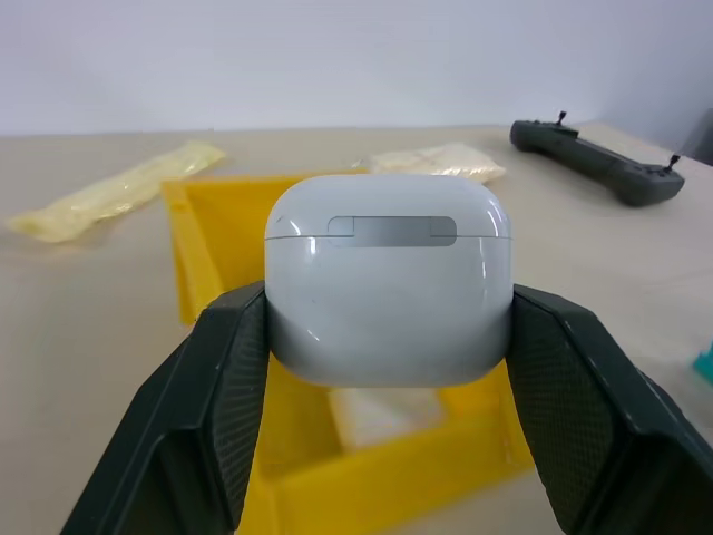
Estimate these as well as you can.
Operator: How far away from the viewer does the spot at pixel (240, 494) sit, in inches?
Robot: 2.7 in
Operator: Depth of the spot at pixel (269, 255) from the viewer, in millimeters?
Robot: 92 mm
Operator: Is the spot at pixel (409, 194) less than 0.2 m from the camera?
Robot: Yes
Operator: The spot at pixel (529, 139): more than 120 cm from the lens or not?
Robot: No
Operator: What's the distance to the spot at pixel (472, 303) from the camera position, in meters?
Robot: 0.088 m
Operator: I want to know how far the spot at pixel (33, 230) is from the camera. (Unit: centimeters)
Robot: 32.1 cm
